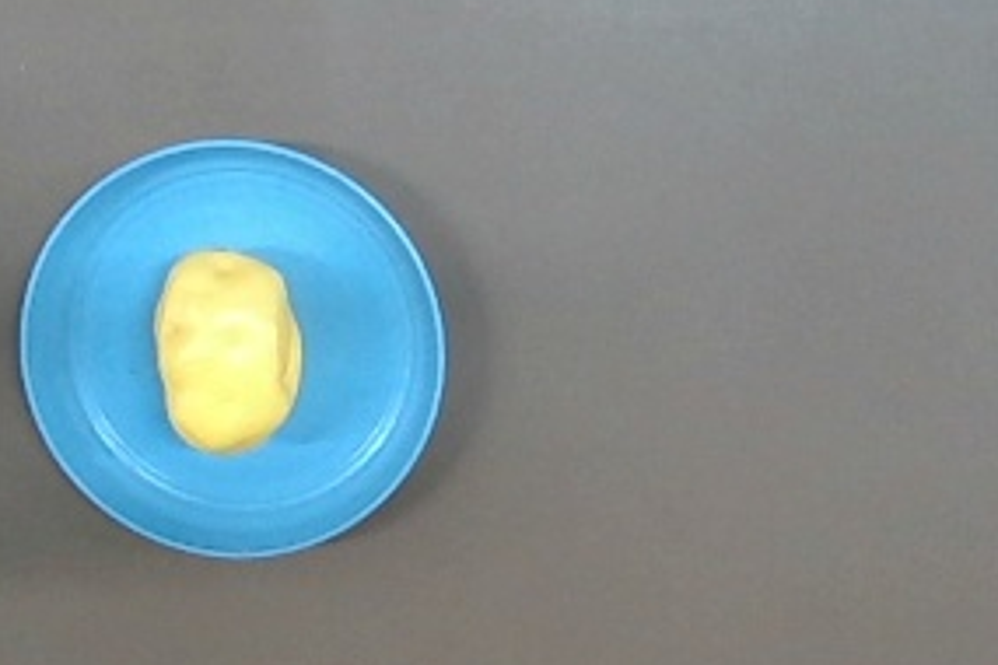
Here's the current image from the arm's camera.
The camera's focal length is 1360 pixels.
Which of the light-blue plate at pixel (267, 201) or the yellow potato would a compact lightbox less easily hold for photographing?
=> the light-blue plate
A puck slides from the yellow potato horizontally toward the left border of the image. Will it go over the image's central vertical line?
=> no
